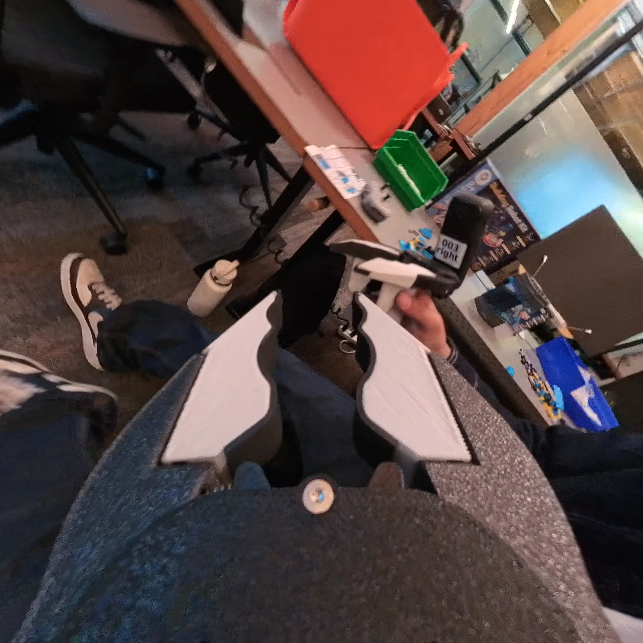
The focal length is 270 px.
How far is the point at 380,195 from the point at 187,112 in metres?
0.645

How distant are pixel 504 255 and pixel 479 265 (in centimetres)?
8.5

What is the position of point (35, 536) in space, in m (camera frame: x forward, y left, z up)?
(0.244, 0.259, -0.194)

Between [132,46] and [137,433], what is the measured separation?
0.733m

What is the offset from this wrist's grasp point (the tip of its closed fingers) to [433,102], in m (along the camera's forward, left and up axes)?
(1.747, -0.786, 1.524)

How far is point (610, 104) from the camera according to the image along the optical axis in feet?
9.940

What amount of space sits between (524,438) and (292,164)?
2.083 m

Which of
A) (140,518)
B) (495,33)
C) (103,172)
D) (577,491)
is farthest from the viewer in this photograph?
(495,33)

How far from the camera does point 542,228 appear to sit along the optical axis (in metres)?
3.628

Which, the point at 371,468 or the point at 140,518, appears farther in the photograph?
the point at 371,468

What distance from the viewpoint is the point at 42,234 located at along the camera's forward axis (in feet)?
2.571

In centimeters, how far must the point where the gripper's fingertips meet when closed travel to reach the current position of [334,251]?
13.0

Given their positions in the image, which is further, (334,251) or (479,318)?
(479,318)

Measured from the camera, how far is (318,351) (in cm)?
129.5

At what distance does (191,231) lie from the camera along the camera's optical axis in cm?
112.5

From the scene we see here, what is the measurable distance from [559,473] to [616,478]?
0.057 m

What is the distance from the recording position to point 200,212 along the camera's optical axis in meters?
1.202

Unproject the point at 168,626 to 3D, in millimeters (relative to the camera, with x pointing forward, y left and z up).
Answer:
(38, 21, -42)

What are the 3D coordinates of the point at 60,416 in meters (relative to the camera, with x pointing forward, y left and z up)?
(0.338, 0.327, -0.119)

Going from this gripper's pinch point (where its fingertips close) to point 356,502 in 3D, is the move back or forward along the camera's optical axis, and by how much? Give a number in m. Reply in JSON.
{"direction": "back", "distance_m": 0.102}

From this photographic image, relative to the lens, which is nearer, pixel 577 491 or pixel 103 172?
pixel 577 491

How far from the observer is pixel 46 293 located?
2.390ft

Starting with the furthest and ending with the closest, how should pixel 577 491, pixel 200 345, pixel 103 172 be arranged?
1. pixel 103 172
2. pixel 200 345
3. pixel 577 491

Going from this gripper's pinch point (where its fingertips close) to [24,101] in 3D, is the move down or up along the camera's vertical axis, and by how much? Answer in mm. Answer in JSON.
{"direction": "up", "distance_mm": 566}

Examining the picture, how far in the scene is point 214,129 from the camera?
156.7cm

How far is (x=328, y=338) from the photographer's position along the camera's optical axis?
1382 millimetres

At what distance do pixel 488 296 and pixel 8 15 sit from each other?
1.188 meters
